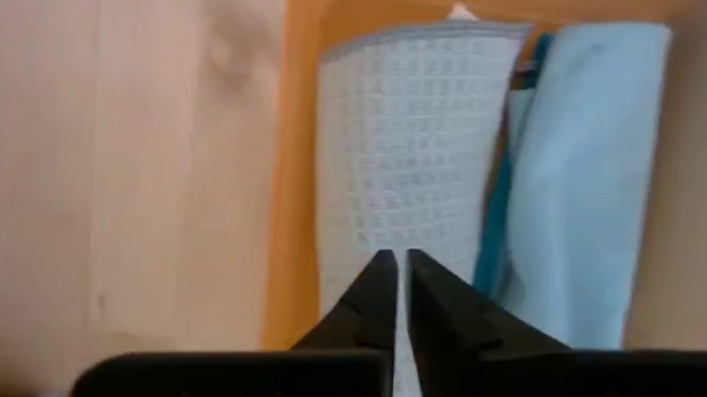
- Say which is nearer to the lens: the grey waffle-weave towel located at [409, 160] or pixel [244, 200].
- Should be the grey waffle-weave towel located at [409, 160].
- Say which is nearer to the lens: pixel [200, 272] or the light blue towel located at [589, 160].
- Should be the light blue towel located at [589, 160].
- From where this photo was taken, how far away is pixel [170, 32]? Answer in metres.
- Looks like 0.191 m.
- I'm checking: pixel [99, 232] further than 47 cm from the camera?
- No.
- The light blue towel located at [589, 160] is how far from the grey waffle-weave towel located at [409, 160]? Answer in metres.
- ~0.079 m
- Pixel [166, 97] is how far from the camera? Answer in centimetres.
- Somewhere near 19.4 cm.
